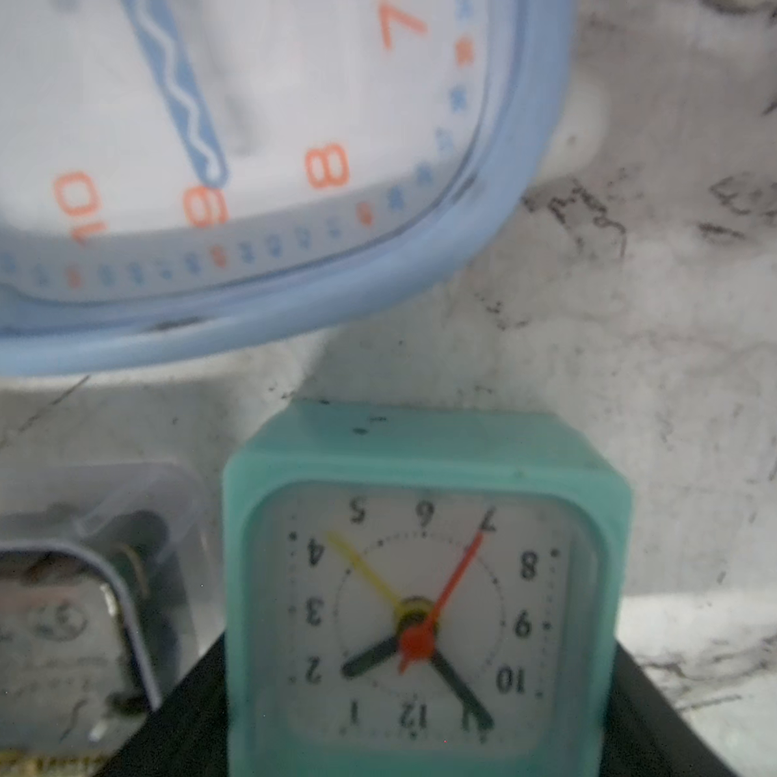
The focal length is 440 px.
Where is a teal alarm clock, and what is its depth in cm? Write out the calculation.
Pixel: (430, 673)
Edge pixels: (226, 591), (619, 591)
Span in pixels = 619 - 226 = 393 px
True span ≈ 5.8 cm
Distance from the camera = focal length * true span / span in pixels = 440 * 5.8 / 393 = 6.5 cm
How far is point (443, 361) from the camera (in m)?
0.09
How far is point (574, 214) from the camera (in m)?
0.08
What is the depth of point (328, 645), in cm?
6.9
